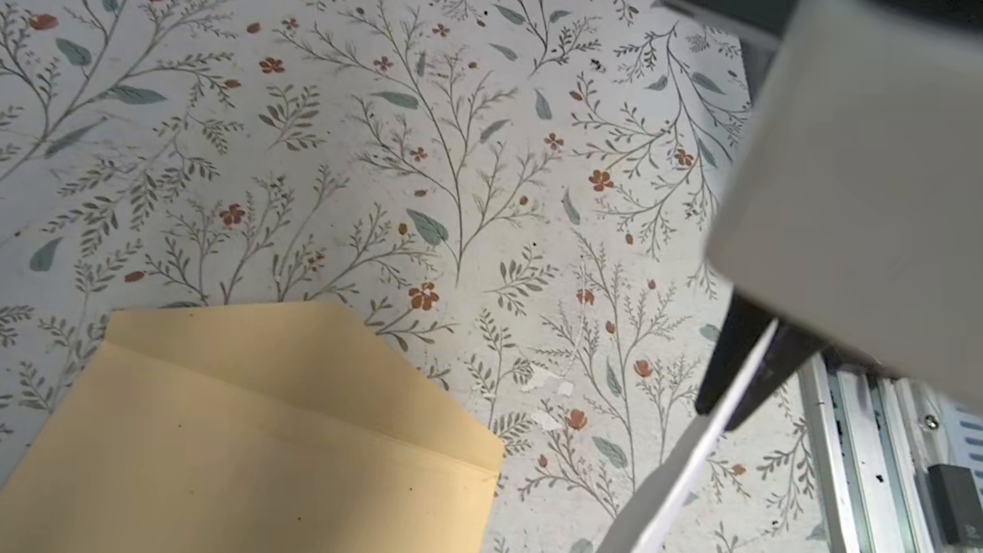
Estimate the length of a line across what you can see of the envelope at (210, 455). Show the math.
True size ≈ 21.9 cm
Endpoints: (59, 407), (481, 541)
Size in pixels = √((481 - 59)² + (541 - 407)²) = 443 px
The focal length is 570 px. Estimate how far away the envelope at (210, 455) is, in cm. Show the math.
Distance = focal length · true size / size in pixels = 570 · 21.9 / 443 = 28.2 cm
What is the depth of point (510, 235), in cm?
38.0
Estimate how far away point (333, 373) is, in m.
0.313
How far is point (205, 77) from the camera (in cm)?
39.1
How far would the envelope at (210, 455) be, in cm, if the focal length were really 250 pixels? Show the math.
Distance = focal length · true size / size in pixels = 250 · 21.9 / 443 = 12.4 cm
